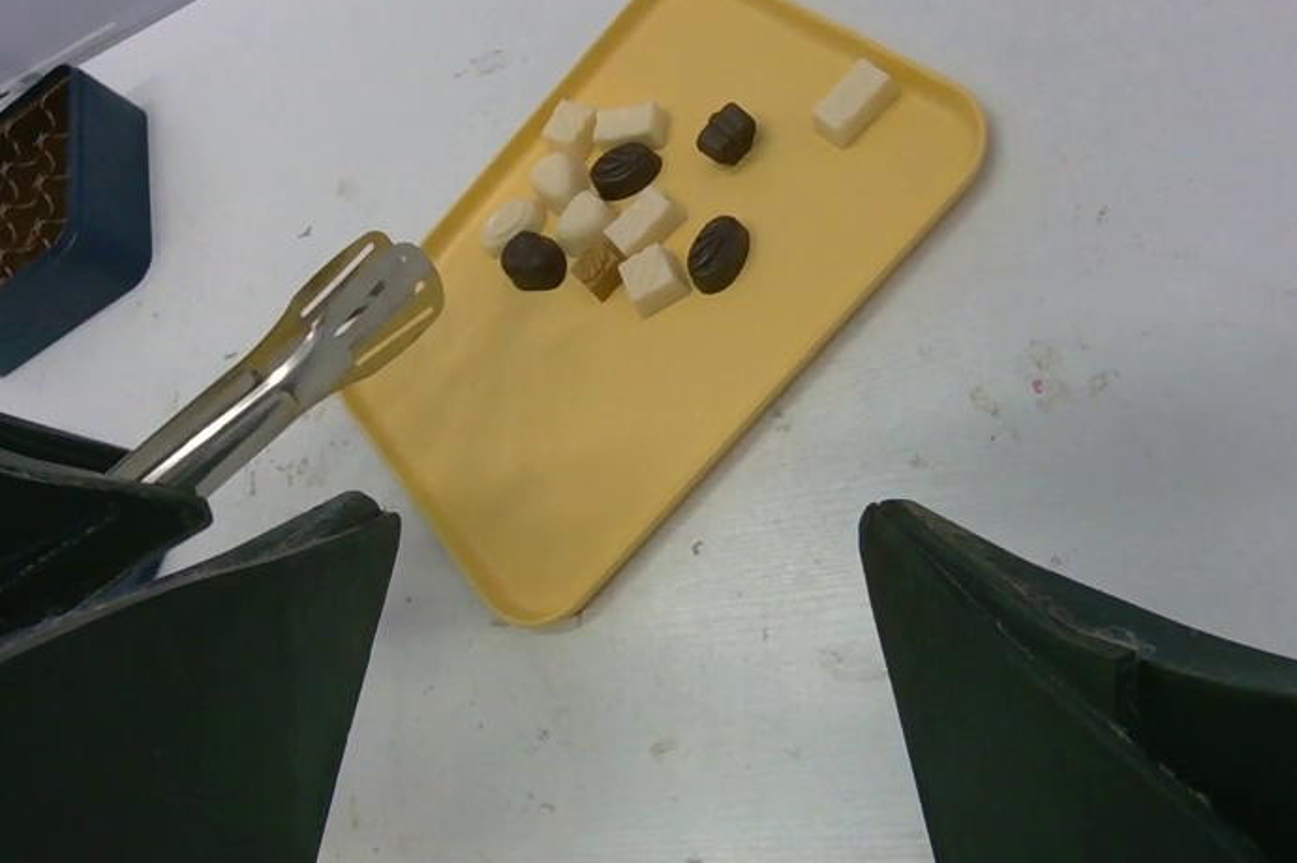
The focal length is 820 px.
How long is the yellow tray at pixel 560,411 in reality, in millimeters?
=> Maybe 309 mm.
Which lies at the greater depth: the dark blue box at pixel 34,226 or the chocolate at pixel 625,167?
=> Farther: the dark blue box
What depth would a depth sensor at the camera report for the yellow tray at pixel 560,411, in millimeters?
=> Depth: 395 mm.
